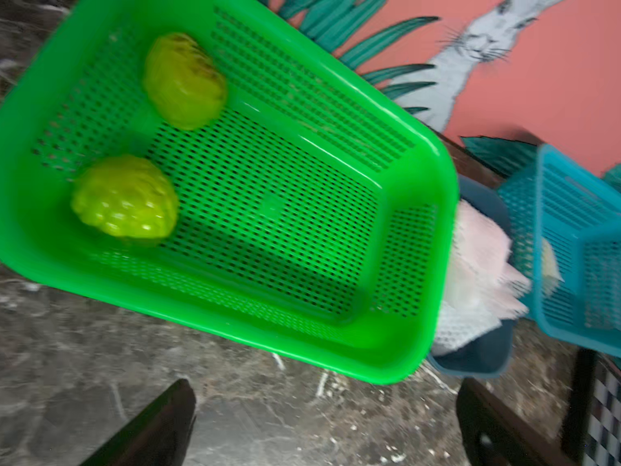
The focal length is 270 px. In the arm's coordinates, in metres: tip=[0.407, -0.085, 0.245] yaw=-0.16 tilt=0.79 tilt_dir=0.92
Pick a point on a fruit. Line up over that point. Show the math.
Fruit: at (185, 85)
Where the gripper would land: (250, 342)
Offset right in the image ≈ -0.065 m
Offset up in the image ≈ 0.200 m
Image right, in the arm's axes = (cos(yaw), sin(yaw)) = (cos(-0.16), sin(-0.16)) = (0.987, -0.159)
Image up, in the arm's axes = (-sin(yaw), cos(yaw)) = (0.159, 0.987)
Move = offset right × image right + offset up × image up = -0.065 × (0.987, -0.159) + 0.200 × (0.159, 0.987) = (-0.032, 0.208) m
Goal = tip + move = (0.407, -0.085) + (-0.032, 0.208) = (0.375, 0.123) m
Distance to move = √((-0.032)² + 0.208²) = 0.210 m
Lined up to begin with (within 0.02 m)? 0.210 ≥ 0.02, so no
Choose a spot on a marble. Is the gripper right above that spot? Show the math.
Marble: at (54, 364)
Where the gripper would land: (250, 342)
Offset right in the image ≈ -0.145 m
Offset up in the image ≈ -0.021 m
Image right, in the arm's axes = (cos(yaw), sin(yaw)) = (cos(-0.16), sin(-0.16)) = (0.987, -0.159)
Image up, in the arm's axes = (-sin(yaw), cos(yaw)) = (0.159, 0.987)
Move = offset right × image right + offset up × image up = -0.145 × (0.987, -0.159) + (-0.021) × (0.159, 0.987) = (-0.146, 0.002) m
Goal = tip + move = (0.407, -0.085) + (-0.146, 0.002) = (0.261, -0.083) m
Distance to move = √((-0.146)² + 0.002²) = 0.146 m
Lined up (within 0.02 m)? 0.146 ≥ 0.02, so no
